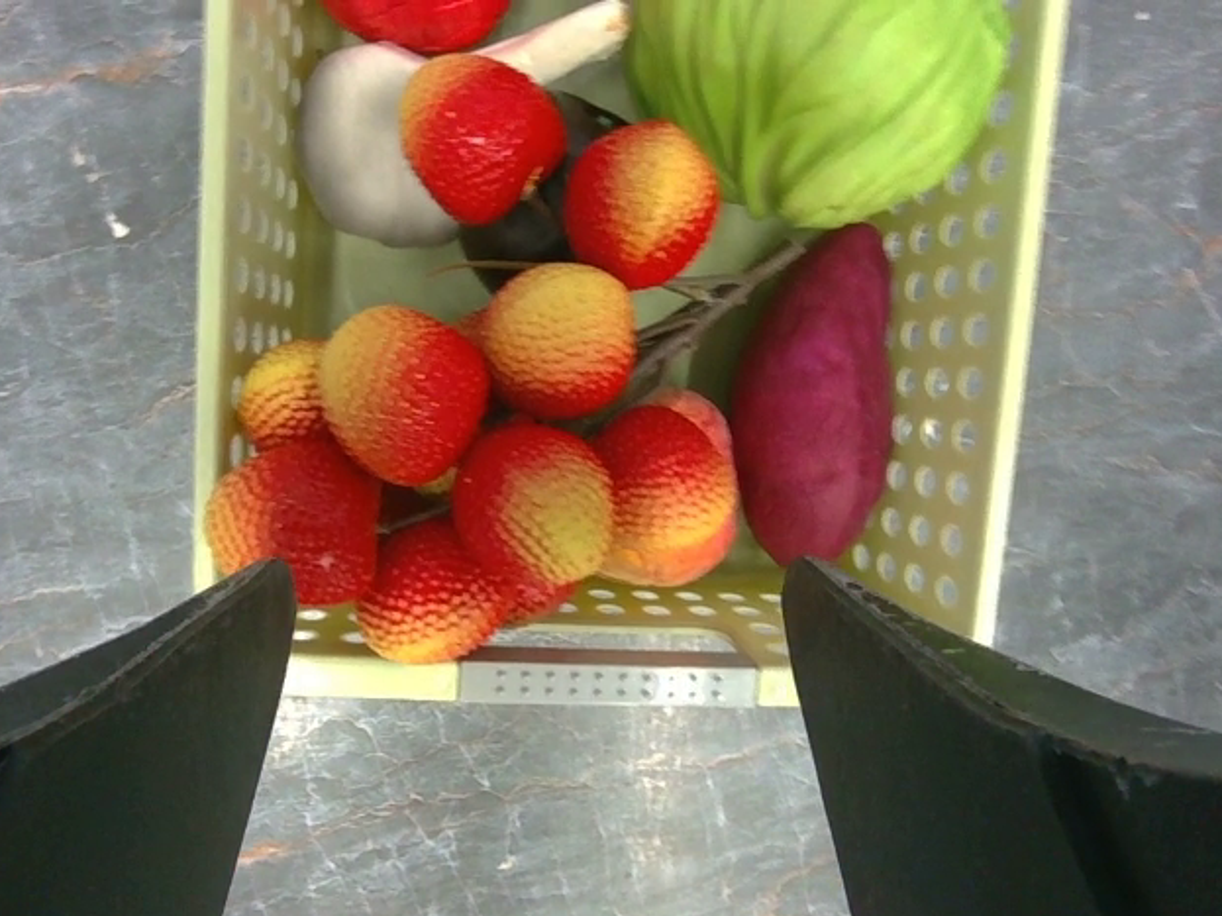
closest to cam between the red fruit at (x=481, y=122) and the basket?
The red fruit
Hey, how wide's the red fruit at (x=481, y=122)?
3.4 cm
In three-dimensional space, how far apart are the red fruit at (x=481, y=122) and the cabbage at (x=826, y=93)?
8.1 cm
